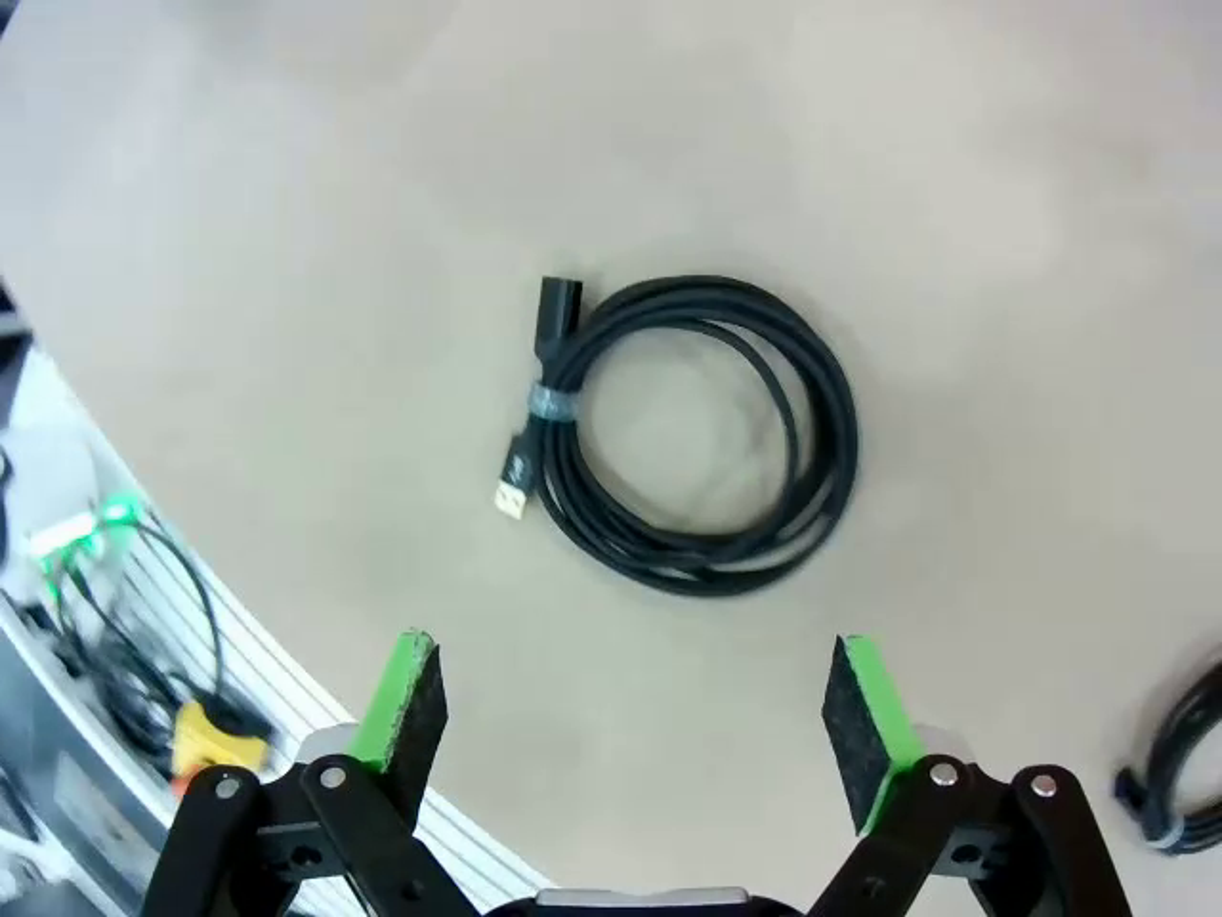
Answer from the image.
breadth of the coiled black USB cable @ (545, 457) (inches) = 4.8
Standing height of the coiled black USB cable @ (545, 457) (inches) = 0.8
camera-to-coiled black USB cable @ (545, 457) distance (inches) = 10.6
